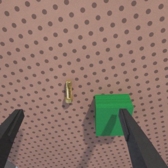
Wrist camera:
<question>Tell me the distance from the viewpoint to the block at pixel (110, 113). I need it in mm.</question>
<answer>I'd estimate 157 mm.</answer>
<question>Quick one: depth of the bolt at pixel (68, 92)? I need it in mm.</question>
<answer>I'd estimate 162 mm.</answer>
<question>Determine whether point (158, 68) is positioned at a distance of less than 60 mm from the camera. Answer yes or no.</question>
<answer>no</answer>
<question>What's the z-distance of point (28, 24) from the camera? I need it in mm.</question>
<answer>Estimated at 130 mm.</answer>
